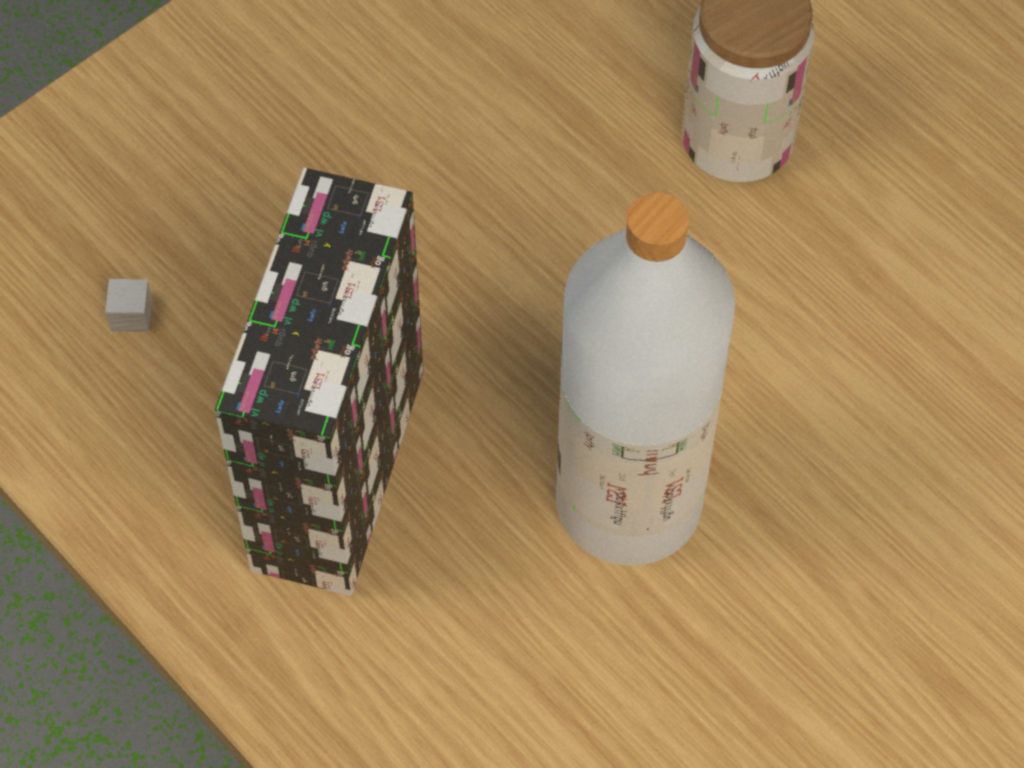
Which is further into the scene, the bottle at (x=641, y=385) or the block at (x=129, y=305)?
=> the block
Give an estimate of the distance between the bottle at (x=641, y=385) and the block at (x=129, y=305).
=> 39 cm
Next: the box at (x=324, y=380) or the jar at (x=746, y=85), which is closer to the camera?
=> the box
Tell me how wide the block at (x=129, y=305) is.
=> 3 cm
